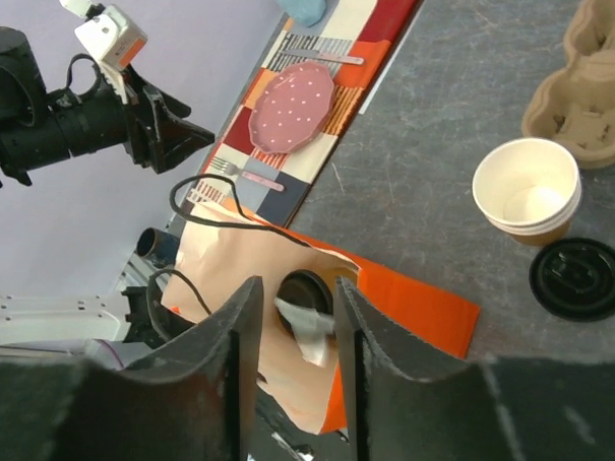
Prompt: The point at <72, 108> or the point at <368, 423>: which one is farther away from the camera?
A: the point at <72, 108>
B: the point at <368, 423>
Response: A

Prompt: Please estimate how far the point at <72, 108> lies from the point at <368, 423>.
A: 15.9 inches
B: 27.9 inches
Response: A

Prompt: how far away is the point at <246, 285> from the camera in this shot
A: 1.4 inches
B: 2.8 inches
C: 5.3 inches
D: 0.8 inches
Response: C

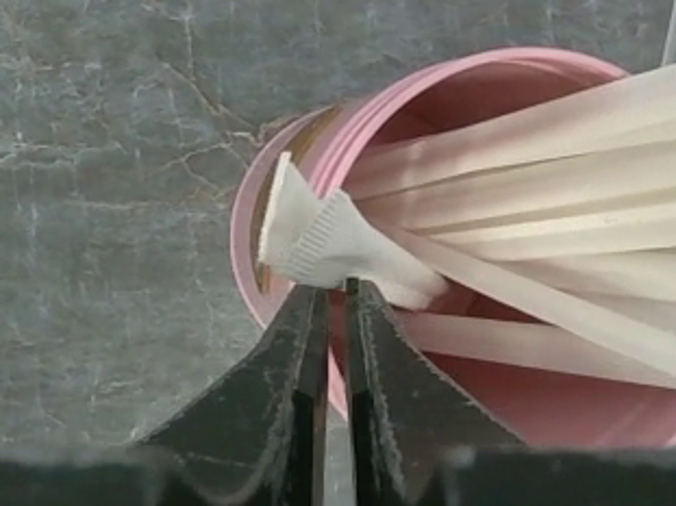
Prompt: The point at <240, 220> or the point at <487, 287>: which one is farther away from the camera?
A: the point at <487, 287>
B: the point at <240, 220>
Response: B

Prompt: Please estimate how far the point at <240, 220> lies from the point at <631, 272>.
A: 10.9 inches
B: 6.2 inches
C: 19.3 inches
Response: B

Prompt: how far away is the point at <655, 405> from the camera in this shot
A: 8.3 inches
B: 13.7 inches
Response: A

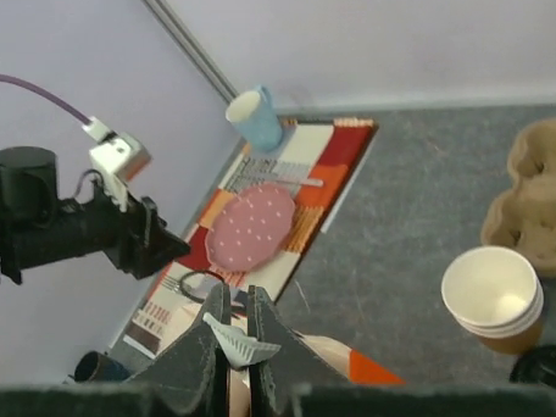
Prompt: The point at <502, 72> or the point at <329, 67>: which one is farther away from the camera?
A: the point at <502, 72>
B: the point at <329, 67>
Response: B

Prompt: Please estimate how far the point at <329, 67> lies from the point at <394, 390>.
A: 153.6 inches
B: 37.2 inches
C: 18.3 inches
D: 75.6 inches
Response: B

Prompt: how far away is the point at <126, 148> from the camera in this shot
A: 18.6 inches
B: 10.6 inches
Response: A

